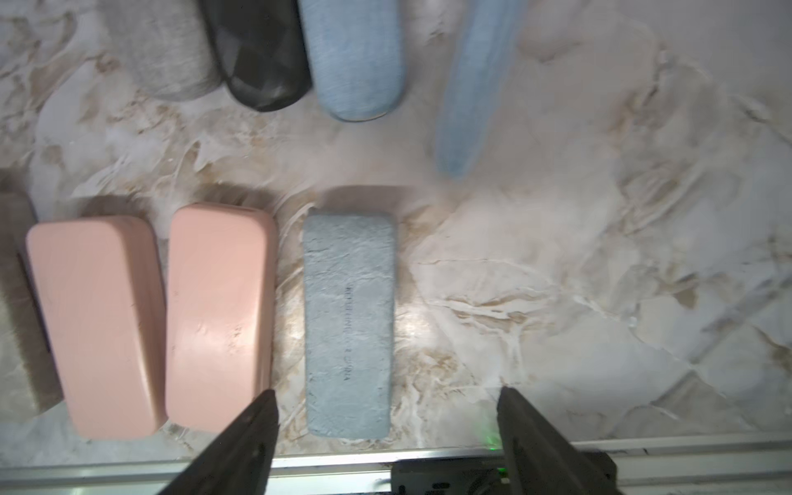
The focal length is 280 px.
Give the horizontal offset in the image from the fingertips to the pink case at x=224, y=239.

Left: 11.6 centimetres.

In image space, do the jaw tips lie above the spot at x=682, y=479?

Yes.

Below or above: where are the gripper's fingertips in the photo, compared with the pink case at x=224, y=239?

Below.

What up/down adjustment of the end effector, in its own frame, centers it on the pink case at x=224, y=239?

Up: 0.6 centimetres.

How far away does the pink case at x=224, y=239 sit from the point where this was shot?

19.3 centimetres.

